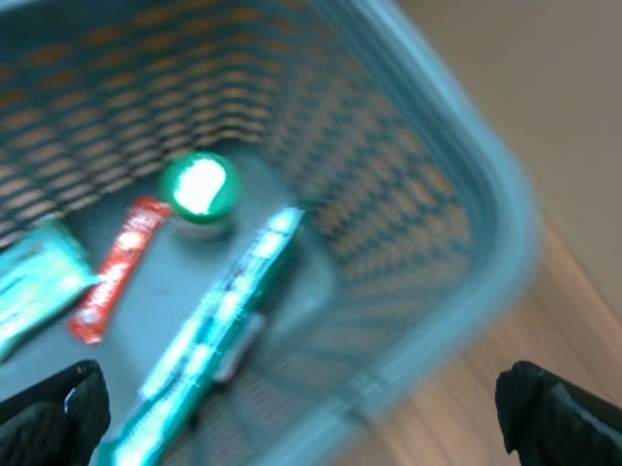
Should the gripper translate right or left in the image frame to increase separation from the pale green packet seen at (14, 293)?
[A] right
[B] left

A

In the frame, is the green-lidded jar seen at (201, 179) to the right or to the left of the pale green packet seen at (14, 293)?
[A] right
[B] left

A

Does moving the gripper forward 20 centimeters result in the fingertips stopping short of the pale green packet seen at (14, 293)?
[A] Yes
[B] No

A

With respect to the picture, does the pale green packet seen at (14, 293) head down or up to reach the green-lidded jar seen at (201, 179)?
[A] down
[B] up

B

